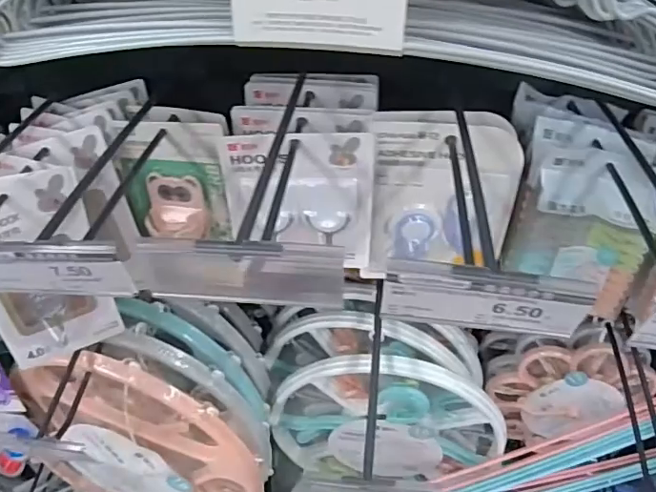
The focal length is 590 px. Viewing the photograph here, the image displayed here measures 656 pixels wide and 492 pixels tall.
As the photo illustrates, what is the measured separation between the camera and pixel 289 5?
292 mm

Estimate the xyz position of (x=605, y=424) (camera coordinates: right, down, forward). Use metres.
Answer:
(0.374, 0.219, 0.691)

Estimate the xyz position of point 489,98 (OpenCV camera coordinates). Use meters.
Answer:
(0.168, -0.161, 0.592)

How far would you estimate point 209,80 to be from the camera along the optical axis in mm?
623

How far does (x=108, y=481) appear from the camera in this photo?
0.693 meters

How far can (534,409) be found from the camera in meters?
0.712

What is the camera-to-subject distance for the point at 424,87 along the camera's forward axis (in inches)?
24.10

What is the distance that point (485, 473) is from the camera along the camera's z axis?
2.234ft

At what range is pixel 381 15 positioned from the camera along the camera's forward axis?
28.9 centimetres

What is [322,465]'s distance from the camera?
782 mm

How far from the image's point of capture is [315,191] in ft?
1.555

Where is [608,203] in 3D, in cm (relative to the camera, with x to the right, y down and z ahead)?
(23.4, -4.6, 45.5)
